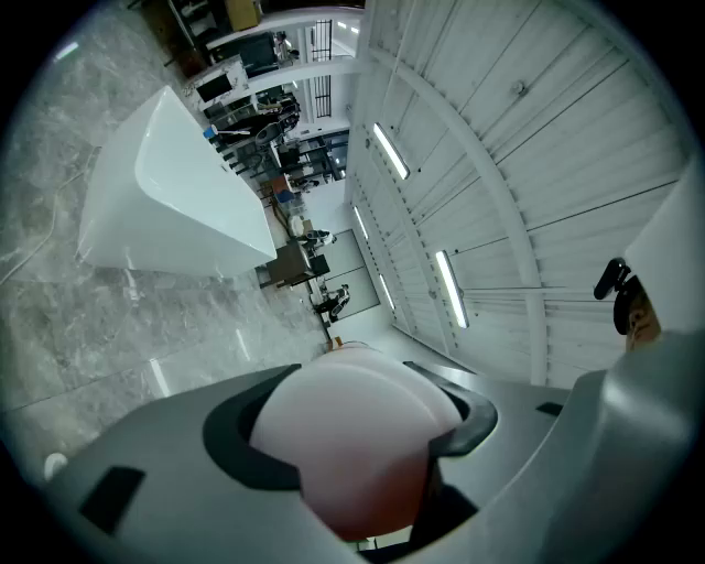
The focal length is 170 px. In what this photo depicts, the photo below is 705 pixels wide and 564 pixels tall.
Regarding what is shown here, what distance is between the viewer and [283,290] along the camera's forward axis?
3260 mm

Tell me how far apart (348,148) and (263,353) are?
16.773 ft

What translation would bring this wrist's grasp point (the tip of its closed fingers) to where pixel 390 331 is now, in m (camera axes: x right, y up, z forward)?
(1.332, -1.556, 5.351)

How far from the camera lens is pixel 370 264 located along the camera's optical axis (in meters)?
5.20

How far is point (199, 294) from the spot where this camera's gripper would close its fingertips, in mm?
1490

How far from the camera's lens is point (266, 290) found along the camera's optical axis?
7.876ft

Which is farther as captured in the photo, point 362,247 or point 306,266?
point 362,247

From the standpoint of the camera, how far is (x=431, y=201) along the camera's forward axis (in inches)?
90.42

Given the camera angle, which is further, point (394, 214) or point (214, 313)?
point (394, 214)

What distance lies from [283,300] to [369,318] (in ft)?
10.06

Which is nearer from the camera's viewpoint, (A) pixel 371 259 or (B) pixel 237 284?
(B) pixel 237 284

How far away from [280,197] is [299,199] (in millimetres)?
1427

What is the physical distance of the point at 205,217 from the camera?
23.95 inches

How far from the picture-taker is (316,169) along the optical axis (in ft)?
16.29

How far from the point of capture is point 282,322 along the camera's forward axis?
8.490 feet

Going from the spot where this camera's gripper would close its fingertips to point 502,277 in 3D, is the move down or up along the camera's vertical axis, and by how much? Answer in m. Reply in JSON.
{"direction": "up", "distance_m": 0.132}

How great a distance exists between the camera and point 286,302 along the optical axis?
3187 millimetres

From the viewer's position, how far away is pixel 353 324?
5291 mm

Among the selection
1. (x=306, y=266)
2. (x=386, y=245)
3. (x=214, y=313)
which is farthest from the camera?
(x=386, y=245)

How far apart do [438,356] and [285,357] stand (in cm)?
331.3

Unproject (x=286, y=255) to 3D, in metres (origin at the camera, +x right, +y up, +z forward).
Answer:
(-0.908, 0.408, 2.262)

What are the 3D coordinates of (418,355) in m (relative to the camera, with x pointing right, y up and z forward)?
(1.700, -1.820, 3.878)

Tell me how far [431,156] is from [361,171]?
2.77 metres

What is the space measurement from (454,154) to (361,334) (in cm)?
504.9

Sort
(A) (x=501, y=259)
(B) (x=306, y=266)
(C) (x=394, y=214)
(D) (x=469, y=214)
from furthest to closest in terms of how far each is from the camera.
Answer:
(C) (x=394, y=214), (B) (x=306, y=266), (D) (x=469, y=214), (A) (x=501, y=259)

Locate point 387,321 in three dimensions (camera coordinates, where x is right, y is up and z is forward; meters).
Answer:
(1.185, -1.228, 5.319)

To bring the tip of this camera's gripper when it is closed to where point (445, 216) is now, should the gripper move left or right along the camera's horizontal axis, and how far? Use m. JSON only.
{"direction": "right", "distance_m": 1.373}
